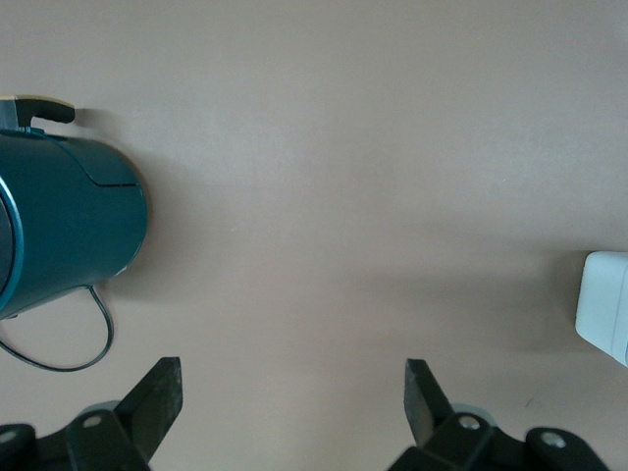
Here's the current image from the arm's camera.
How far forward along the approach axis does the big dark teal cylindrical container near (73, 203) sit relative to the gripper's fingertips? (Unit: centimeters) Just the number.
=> 28.1
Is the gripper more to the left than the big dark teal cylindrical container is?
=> nope
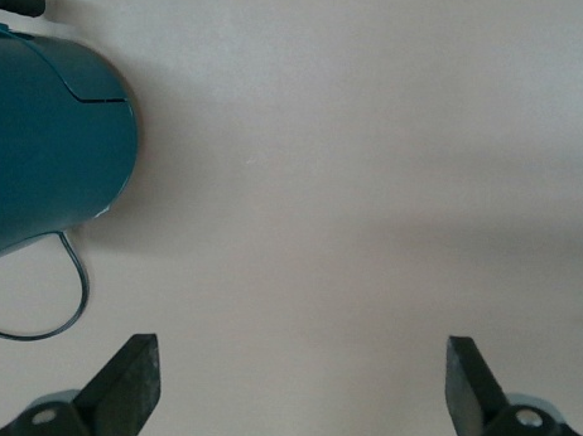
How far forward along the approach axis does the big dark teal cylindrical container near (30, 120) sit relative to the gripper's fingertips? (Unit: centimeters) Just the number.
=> 25.0
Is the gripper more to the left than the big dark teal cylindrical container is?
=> nope
